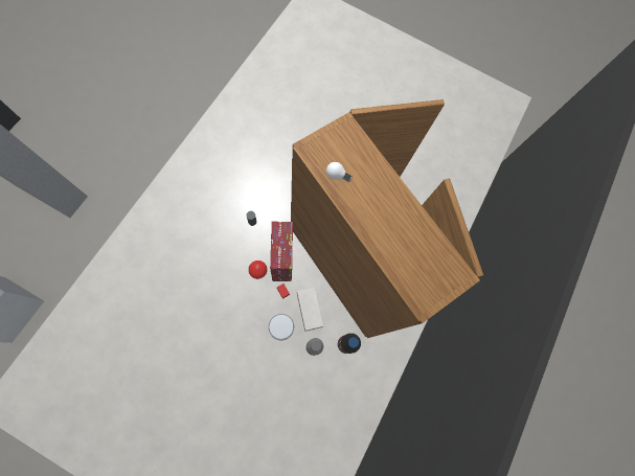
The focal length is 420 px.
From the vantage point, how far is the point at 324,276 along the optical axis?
4.737 ft

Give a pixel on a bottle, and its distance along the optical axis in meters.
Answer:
(348, 343), 1.246 meters

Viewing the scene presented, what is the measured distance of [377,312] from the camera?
3.570 feet

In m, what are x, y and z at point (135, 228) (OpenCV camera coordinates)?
(-0.635, -0.033, 1.462)

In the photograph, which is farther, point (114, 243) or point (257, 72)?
point (257, 72)

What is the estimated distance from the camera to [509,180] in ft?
6.120

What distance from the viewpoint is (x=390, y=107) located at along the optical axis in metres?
0.973

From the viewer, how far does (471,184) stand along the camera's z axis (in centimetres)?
160.1

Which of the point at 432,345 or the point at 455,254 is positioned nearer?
the point at 455,254

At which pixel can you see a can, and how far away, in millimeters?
(280, 326), 1368 millimeters

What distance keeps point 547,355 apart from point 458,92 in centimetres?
118.1

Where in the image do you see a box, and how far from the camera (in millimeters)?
[310,309], 1369 millimeters

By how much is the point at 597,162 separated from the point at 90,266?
1.589 meters

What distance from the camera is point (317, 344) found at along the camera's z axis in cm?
127.2

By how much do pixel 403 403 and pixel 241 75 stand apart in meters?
1.445

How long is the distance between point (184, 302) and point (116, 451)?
474mm

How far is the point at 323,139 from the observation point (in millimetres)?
937

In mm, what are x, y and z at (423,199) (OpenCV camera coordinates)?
(399, -146, 1570)

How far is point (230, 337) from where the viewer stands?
1.382m

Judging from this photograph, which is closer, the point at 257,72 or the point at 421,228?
the point at 421,228

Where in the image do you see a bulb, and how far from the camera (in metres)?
[337,172], 0.879 metres
